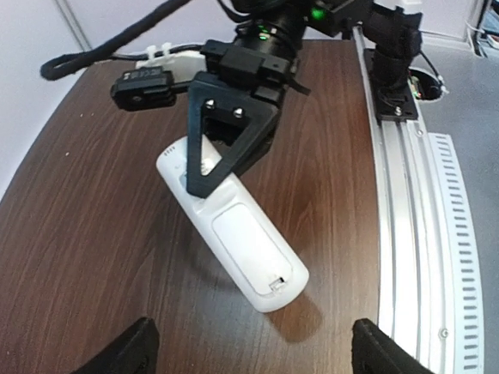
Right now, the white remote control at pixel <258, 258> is 3.5 inches from the gripper tips.
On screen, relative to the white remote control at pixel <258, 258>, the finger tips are lower.
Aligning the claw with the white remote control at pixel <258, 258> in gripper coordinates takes 0.1 inches to the right and 1.2 inches down.
